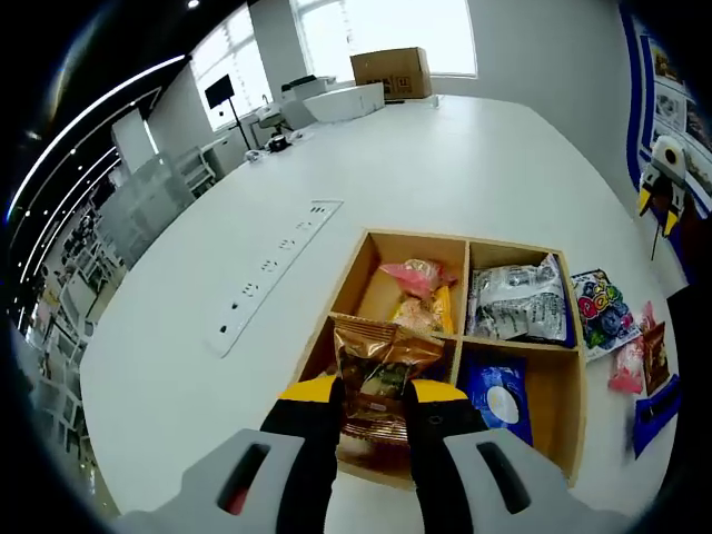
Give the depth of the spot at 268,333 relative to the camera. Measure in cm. 22.0 centimetres
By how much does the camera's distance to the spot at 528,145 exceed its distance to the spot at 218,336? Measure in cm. 23.9 centimetres
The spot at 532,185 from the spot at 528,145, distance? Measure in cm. 28.0 centimetres
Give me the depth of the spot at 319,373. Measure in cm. 15.6 centimetres
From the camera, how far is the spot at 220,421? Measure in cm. 15.6 centimetres
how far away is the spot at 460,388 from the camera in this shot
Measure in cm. 12.4 centimetres
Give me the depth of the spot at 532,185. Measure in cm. 32.5 centimetres
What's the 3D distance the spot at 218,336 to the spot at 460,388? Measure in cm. 25.5 centimetres
